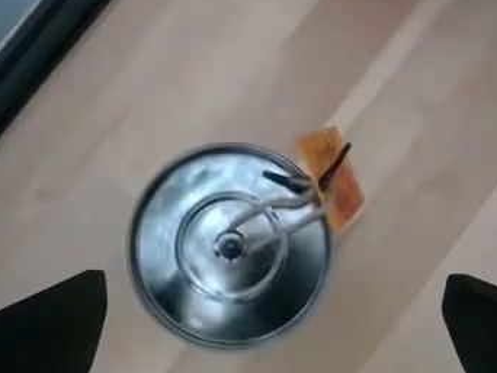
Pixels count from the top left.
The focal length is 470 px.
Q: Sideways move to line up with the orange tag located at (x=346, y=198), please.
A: 3.3 cm right.
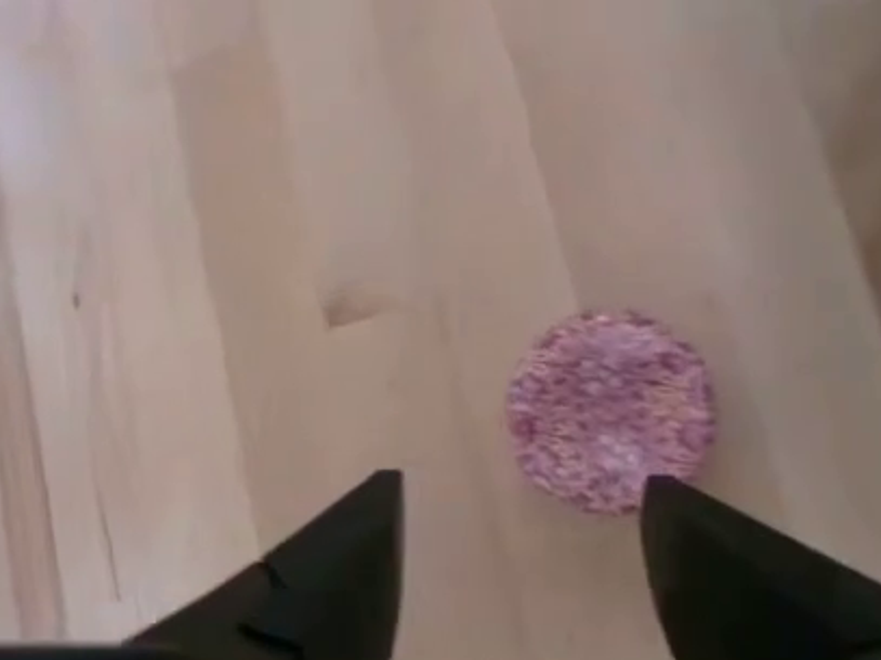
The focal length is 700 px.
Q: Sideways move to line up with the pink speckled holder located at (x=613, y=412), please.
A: 3.4 cm right.
